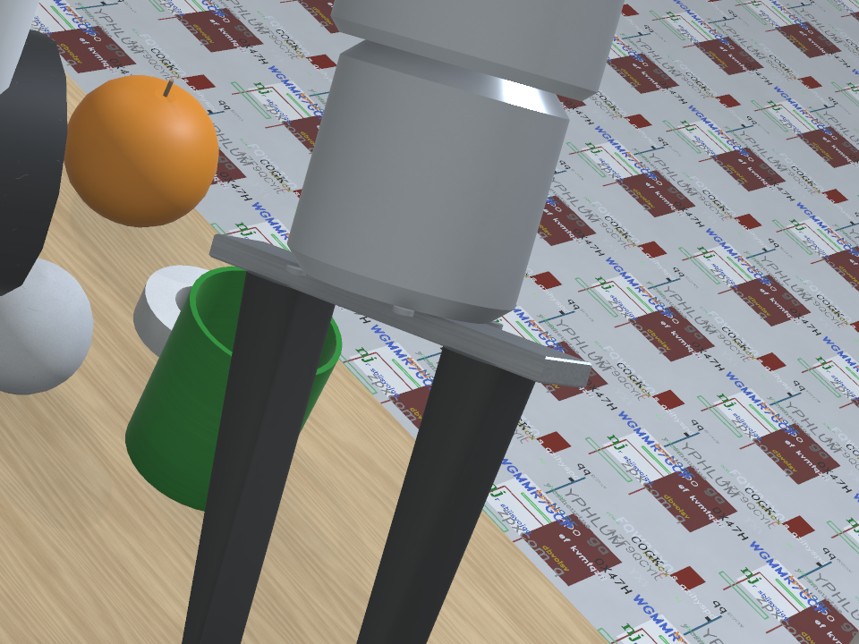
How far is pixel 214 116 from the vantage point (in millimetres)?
2954

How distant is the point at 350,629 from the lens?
116.7 centimetres

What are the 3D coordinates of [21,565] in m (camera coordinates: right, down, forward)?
(-0.184, 0.110, 1.109)

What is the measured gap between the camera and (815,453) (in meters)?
2.936

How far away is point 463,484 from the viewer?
55.4 cm

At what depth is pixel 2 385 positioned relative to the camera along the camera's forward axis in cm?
117.0

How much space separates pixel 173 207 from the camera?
4.297ft

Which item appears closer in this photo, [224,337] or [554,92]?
[554,92]

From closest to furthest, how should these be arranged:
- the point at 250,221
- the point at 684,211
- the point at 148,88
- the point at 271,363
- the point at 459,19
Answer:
the point at 459,19
the point at 271,363
the point at 148,88
the point at 250,221
the point at 684,211

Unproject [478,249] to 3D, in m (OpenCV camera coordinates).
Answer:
(0.011, -0.016, 0.552)

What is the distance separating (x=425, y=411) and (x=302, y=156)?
2.426 meters

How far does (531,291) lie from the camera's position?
2.949m

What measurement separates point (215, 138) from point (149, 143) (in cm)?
4.6

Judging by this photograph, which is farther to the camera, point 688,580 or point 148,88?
point 688,580

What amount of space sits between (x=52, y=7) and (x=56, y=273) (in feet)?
6.151

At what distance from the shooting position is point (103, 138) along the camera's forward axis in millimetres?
1291

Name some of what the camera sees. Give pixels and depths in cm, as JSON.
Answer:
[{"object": "ball", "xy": [43, 330], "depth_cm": 115.5}]

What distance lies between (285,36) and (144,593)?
2.099 metres
